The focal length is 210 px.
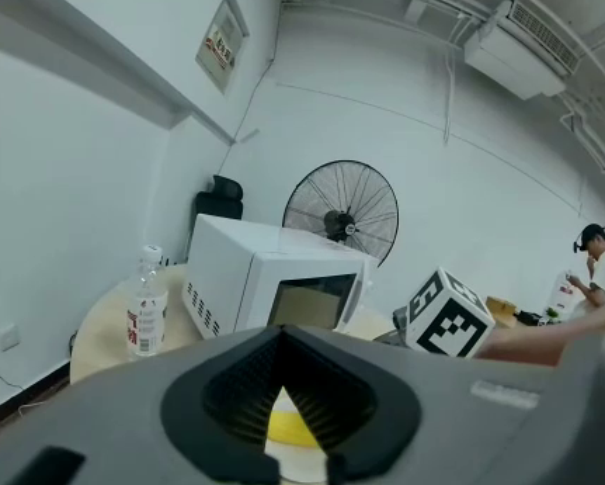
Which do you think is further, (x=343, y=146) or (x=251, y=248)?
(x=343, y=146)

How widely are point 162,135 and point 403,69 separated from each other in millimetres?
2127

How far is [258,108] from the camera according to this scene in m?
1.613

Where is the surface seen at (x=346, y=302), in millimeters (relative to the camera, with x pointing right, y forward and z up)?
(116, 555, -159)

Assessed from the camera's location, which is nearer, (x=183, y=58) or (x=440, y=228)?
(x=183, y=58)

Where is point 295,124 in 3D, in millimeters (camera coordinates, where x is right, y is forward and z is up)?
(-42, 1640, 997)

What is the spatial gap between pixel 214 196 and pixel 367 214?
1040 mm

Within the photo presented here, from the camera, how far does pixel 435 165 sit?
169.9 centimetres

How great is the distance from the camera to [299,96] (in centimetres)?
160.6

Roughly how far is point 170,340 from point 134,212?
2.957ft

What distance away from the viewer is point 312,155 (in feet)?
5.508

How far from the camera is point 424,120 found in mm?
1640

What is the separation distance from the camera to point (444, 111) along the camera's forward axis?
162.4cm

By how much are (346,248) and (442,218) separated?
1620 millimetres

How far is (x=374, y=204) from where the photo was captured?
1287 mm

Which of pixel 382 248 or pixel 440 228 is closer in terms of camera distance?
pixel 382 248

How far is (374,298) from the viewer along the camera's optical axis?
6.152 feet

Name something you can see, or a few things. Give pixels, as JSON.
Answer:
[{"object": "cob", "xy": [292, 432]}]
